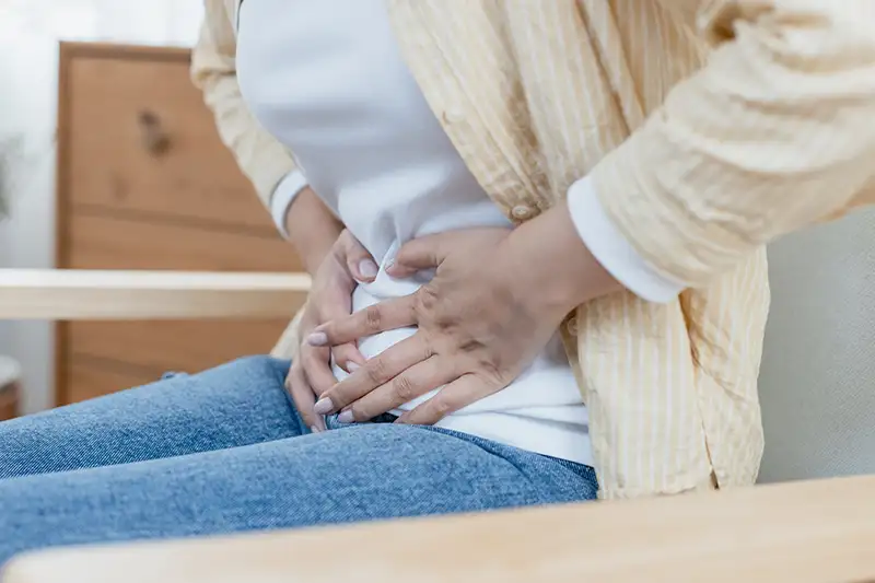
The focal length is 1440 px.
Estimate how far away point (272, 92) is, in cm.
110.3
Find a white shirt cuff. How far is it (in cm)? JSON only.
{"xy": [615, 246], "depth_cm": 93.0}
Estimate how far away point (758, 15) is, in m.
0.88
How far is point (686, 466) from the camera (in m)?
0.99
